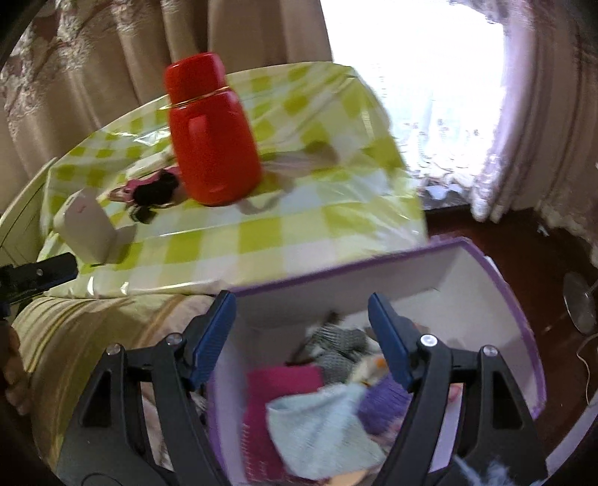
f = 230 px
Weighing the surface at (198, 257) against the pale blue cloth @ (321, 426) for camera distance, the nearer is the pale blue cloth @ (321, 426).
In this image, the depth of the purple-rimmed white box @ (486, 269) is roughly 8.1 inches.
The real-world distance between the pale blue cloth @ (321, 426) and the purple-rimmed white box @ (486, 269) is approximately 9.5 inches.
